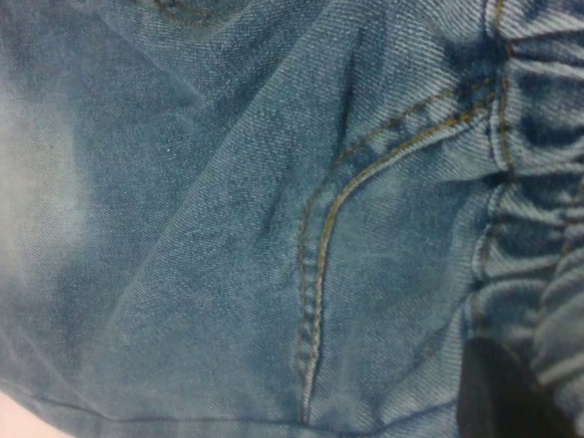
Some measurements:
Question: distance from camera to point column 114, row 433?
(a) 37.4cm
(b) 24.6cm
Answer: b

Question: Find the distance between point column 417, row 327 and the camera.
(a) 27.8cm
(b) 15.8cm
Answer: b

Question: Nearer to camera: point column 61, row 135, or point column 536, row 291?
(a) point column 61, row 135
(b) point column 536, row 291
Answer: b

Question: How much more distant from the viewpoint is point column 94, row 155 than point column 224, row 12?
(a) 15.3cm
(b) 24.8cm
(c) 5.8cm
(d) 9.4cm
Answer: c

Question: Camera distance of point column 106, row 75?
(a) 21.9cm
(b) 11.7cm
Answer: a

